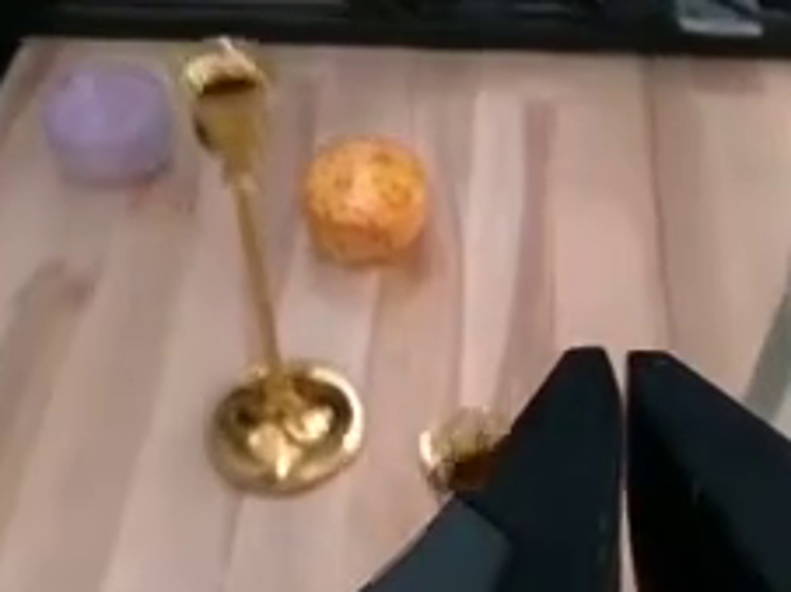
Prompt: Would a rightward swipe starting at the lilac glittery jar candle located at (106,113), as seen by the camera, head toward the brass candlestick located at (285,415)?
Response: yes

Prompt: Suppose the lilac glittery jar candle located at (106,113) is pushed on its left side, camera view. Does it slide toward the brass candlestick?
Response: yes

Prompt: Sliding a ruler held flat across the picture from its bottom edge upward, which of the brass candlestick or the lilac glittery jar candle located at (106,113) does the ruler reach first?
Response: the brass candlestick

